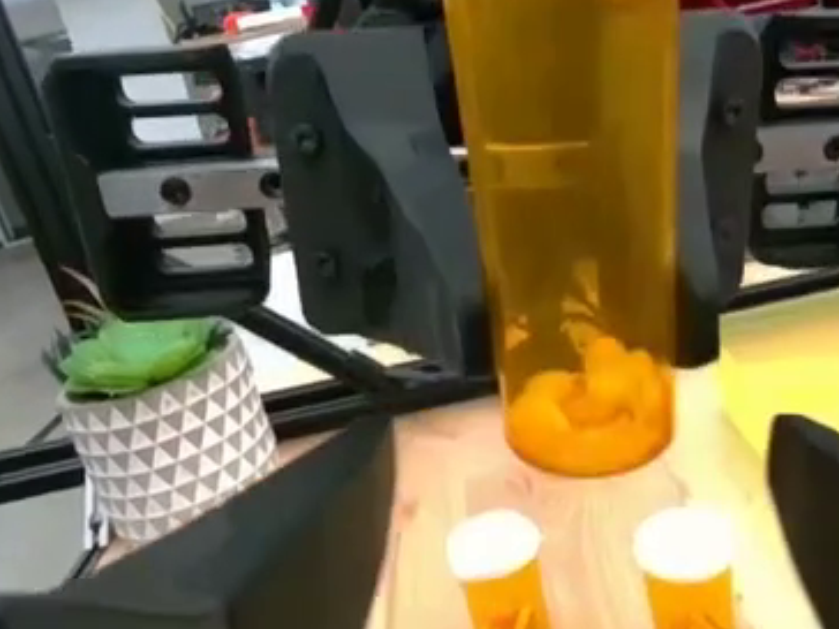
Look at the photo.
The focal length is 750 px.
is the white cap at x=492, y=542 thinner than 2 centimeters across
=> Nope
